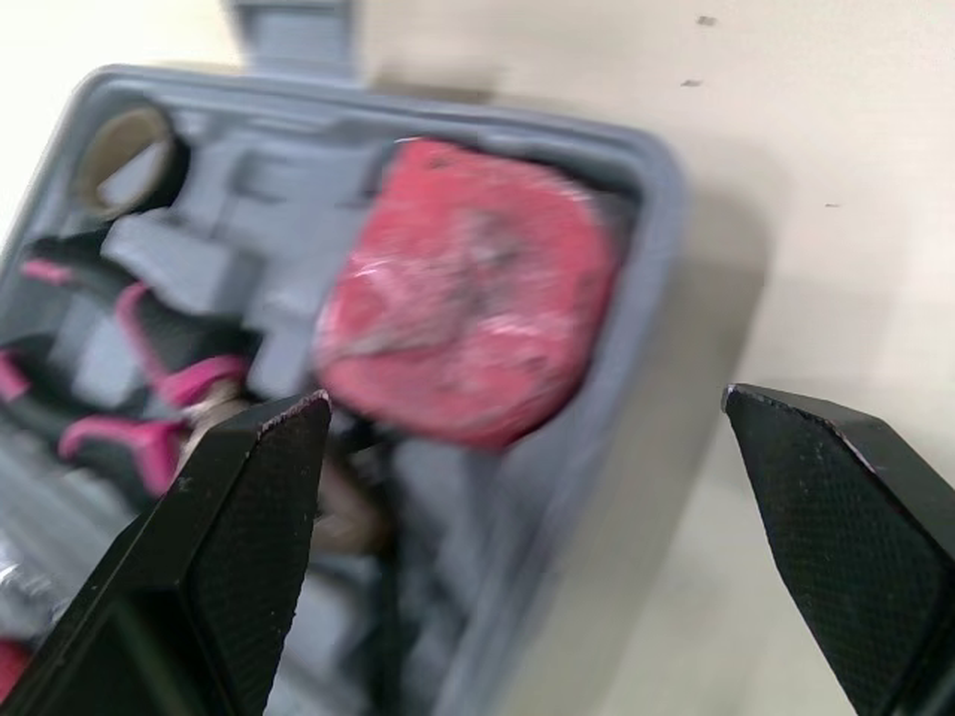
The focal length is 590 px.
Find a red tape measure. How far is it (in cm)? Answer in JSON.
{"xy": [461, 291], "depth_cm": 11.0}
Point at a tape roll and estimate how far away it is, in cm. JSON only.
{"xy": [123, 151], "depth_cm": 17.9}
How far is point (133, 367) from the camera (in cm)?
15.4
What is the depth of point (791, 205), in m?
0.105
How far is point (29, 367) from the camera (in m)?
0.176
